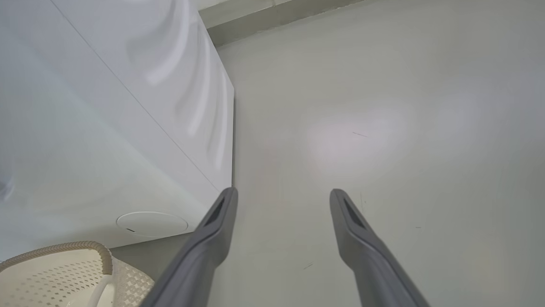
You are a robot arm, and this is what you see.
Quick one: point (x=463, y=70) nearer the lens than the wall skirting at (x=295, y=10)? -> Yes.
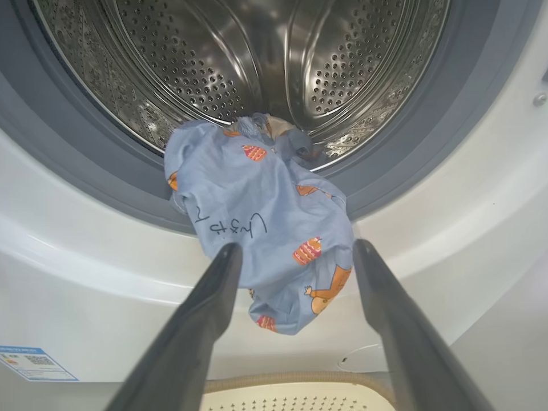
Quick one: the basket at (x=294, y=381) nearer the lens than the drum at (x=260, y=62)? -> Yes.
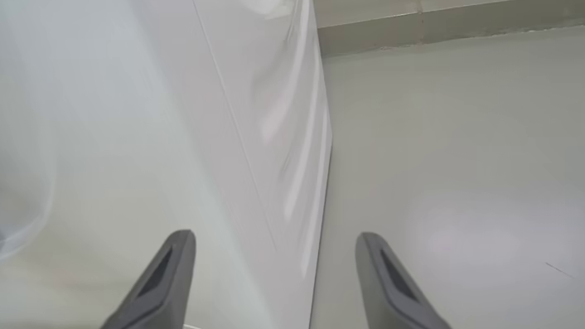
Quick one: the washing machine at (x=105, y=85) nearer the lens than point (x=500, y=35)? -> Yes.
